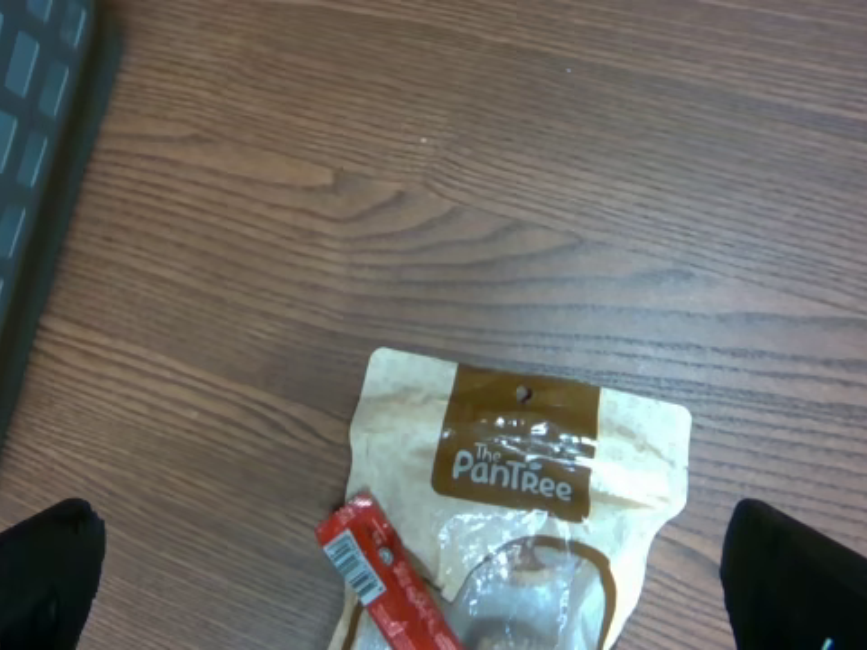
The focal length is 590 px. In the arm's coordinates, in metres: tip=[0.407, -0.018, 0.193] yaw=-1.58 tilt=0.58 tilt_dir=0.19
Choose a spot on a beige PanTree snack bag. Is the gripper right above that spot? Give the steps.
Beige PanTree snack bag: pixel (519, 468)
Where the gripper would land: (450, 442)
Gap right in the picture ≈ 0.032 m
Gap up in the picture ≈ -0.012 m
Picture right, in the arm's axes = (cos(yaw), sin(yaw)) = (cos(-1.58), sin(-1.58)) = (-0.009, -1.000)
Picture up, in the arm's axes = (-sin(yaw), cos(yaw)) = (1.000, -0.009)
Move = gap right · picture right + gap up · picture up = 0.032 · (-0.009, -1.000) + (-0.012) · (1.000, -0.009) = (-0.012, -0.032) m
Goal = tip + move = (0.407, -0.018) + (-0.012, -0.032) = (0.395, -0.050) m
Length of the move = √((-0.012)² + (-0.032)²) = 0.034 m
Lined up (within 0.02 m)? 0.034 ≥ 0.02, so no
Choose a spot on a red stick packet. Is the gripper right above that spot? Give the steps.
Red stick packet: pixel (358, 538)
Where the gripper would land: (450, 442)
Gap right in the picture ≈ -0.044 m
Gap up in the picture ≈ -0.046 m
Picture right, in the arm's axes = (cos(yaw), sin(yaw)) = (cos(-1.58), sin(-1.58)) = (-0.009, -1.000)
Picture up, in the arm's axes = (-sin(yaw), cos(yaw)) = (1.000, -0.009)
Move = gap right · picture right + gap up · picture up = -0.044 · (-0.009, -1.000) + (-0.046) · (1.000, -0.009) = (-0.046, 0.044) m
Goal = tip + move = (0.407, -0.018) + (-0.046, 0.044) = (0.361, 0.026) m
Length of the move = √((-0.046)² + 0.044²) = 0.064 m
Lined up (within 0.02 m)? 0.064 ≥ 0.02, so no
